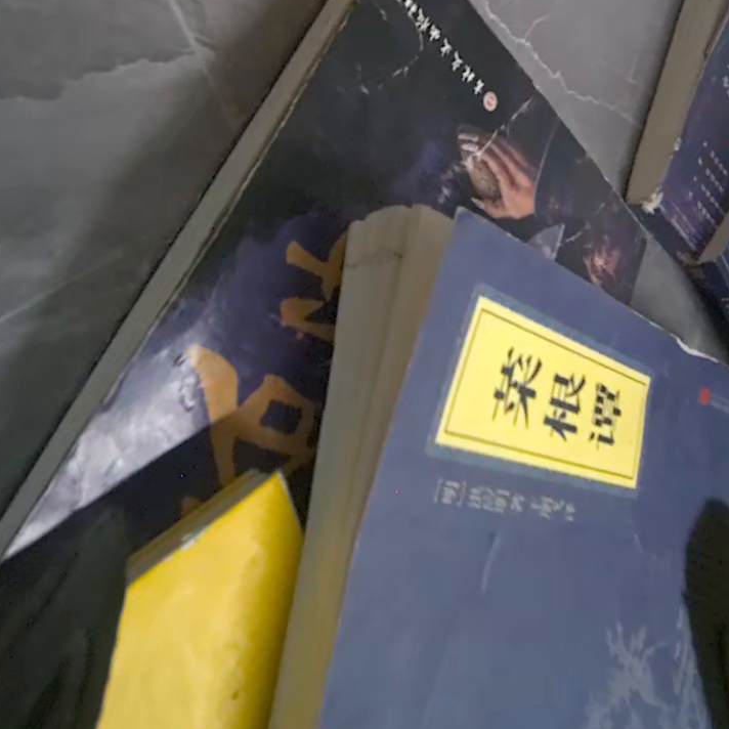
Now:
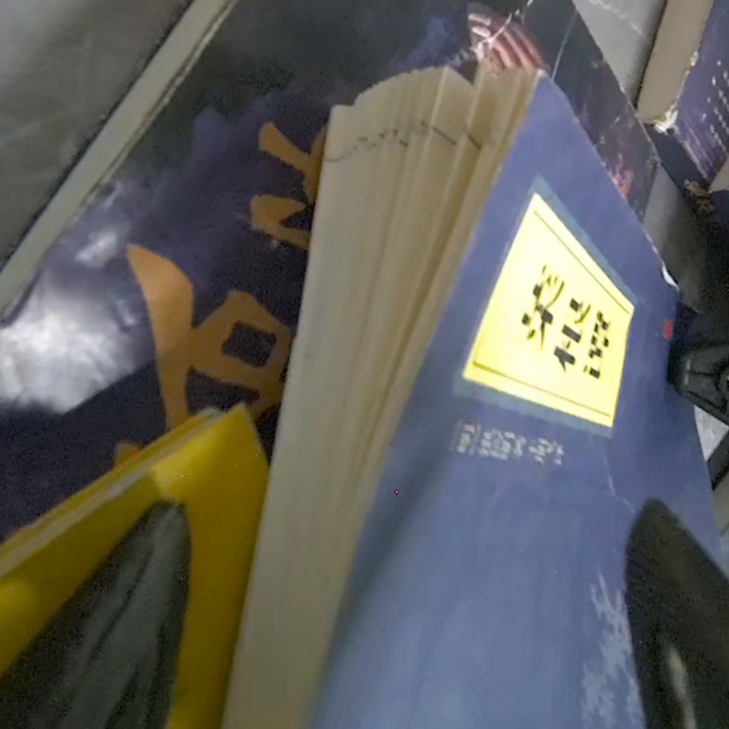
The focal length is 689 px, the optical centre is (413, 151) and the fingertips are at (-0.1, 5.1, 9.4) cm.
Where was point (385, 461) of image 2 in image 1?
[377, 510]
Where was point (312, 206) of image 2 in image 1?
[333, 305]
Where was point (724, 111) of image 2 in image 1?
[712, 187]
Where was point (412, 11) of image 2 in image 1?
[408, 139]
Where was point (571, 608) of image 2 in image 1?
[590, 642]
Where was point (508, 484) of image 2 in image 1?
[509, 534]
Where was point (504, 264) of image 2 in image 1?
[461, 353]
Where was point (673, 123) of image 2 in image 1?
[659, 203]
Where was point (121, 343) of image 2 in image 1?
[185, 421]
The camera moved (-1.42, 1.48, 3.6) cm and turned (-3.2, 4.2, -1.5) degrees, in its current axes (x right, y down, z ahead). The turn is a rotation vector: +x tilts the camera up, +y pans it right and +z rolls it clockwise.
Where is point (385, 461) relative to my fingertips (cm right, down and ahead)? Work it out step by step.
In image 1: (377, 510)
Lens distortion: small
With the camera's turn undone = (377, 510) rotated by (3.2, -4.2, 1.5) degrees = (319, 463)
Parallax in x = 319 - 385 = -66 px
Pixels from centre = 319 - 413 = -94 px
Depth = (focal length * move right - pixels from centre * move ahead) / parallax = (689 * (-1.42) - (-94) * 3.6) / (-66) = (-978.38 - (-338.4)) / (-66) = -639.98 / (-66) = 9.7 cm
Right of the camera ~ -0.4 cm
Down from the camera ~ 4.1 cm
From the fingertips = (right, down, depth) - fingertips = (-0.4, 4.1, 9.7) - (-0.1, 5.1, 9.4) = (-0.3, -1.0, 0.3) cm
Would the fingertips close on that exact spot? maybe
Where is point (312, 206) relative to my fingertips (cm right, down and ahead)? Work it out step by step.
In image 1: (333, 305)
Lens distortion: small, but non-square pixels can throw off triangulation
Estimated depth ~ 12.8 cm
Right of the camera = (x - centre x) * depth / focal length = (312 - 413) * 12.8 / 689 = -1.9 cm
Down from the camera = (y - centre y) * depth / focal length = (206 - 151) * 12.8 / 689 = 1.0 cm
From the fingertips = (right, down, depth) - fingertips = (-1.9, 1.0, 12.8) - (-0.1, 5.1, 9.4) = (-1.8, -4.1, 3.4) cm
Would the fingertips close on that exact spot? no
